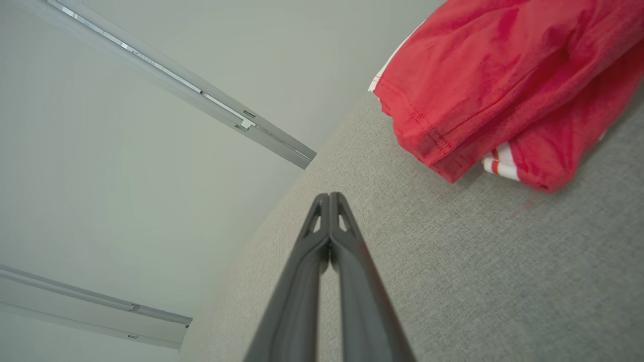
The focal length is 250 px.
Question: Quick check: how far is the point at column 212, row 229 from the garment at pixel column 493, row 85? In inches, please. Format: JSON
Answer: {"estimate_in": 37.3}

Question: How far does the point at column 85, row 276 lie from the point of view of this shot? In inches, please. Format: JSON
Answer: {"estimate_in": 38.1}

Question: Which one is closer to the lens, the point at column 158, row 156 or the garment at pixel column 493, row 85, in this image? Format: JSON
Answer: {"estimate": "garment at pixel column 493, row 85"}

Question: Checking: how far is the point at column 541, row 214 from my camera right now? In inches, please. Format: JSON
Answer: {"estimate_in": 5.4}

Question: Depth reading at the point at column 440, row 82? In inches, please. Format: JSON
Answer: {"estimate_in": 6.5}

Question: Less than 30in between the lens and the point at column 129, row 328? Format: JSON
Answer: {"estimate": false}

